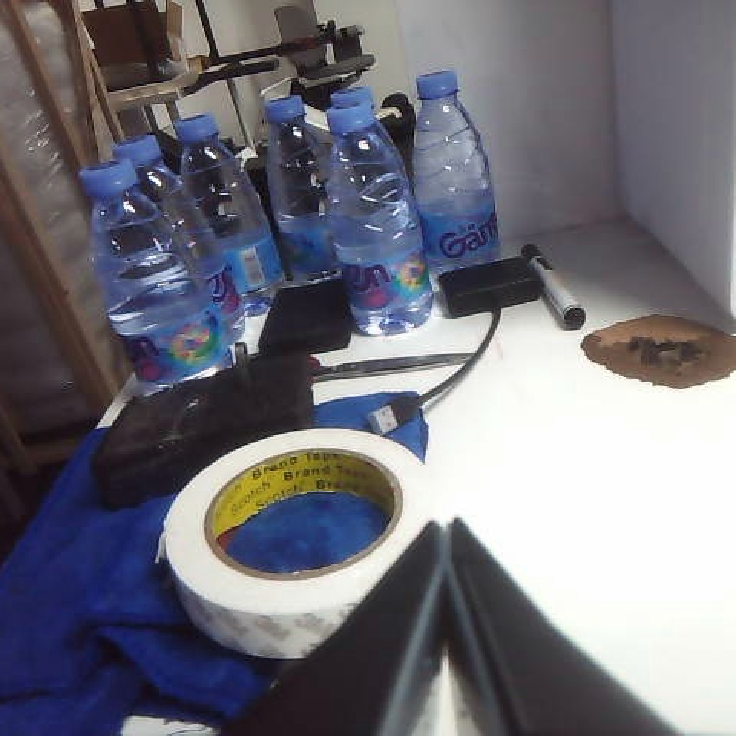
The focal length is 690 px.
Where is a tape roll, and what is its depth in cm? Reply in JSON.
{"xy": [264, 614], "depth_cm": 25.3}
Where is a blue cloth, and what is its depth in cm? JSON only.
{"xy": [80, 643], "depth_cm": 29.9}
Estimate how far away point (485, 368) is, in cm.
46.6
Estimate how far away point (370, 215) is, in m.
0.50
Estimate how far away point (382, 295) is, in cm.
52.5
